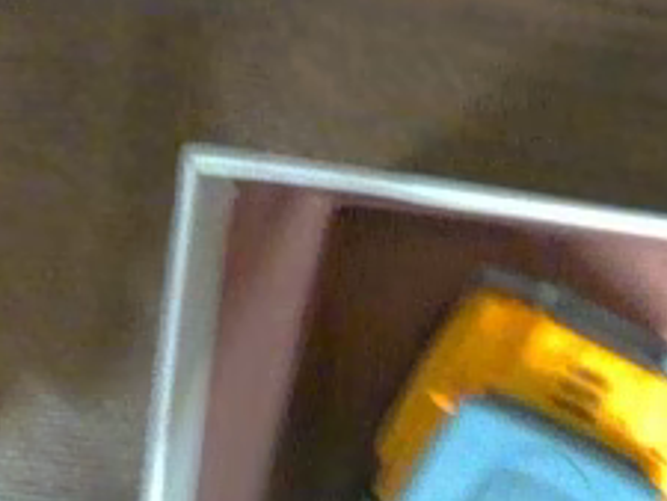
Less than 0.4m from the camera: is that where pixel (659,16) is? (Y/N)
Y.
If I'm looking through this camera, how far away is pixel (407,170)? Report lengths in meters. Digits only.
0.222
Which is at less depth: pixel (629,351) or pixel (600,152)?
pixel (629,351)
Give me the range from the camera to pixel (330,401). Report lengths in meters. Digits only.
0.225
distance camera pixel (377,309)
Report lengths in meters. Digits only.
0.222
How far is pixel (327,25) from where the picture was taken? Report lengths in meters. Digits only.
0.227
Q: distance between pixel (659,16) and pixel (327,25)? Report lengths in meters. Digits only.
0.074
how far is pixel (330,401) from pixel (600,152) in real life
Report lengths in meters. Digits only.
0.084
